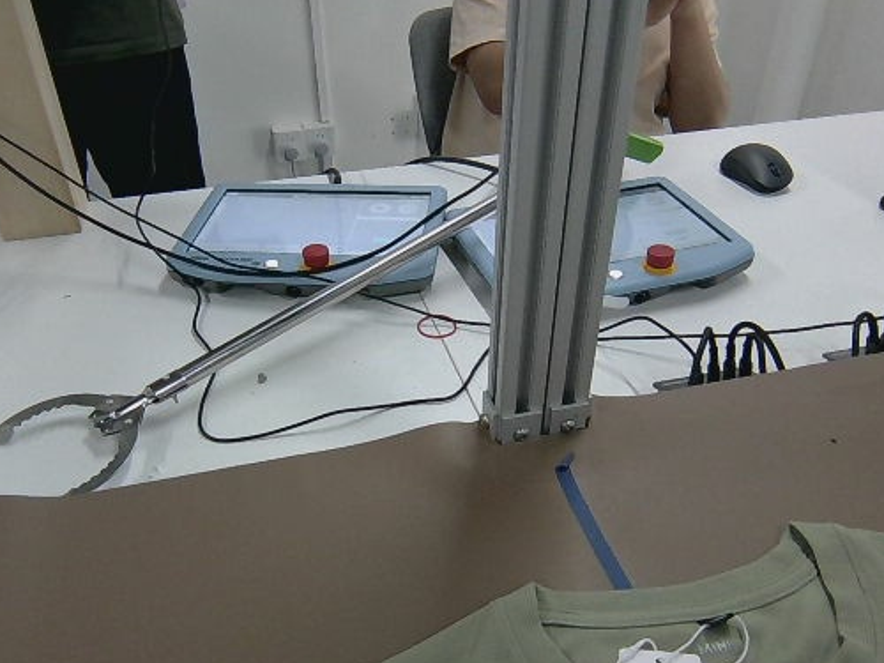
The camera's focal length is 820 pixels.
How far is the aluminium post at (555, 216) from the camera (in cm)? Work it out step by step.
True size ≈ 6.6 cm
Edge pixels: (500, 213), (616, 221)
Size in the image = √((616 - 500)² + (221 - 213)²) = 116 px
Depth = focal length · true size / size in the image = 820 · 6.6 / 116 = 46.7 cm
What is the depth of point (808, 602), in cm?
43.9
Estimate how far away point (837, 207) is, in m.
1.042
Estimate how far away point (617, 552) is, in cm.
47.0
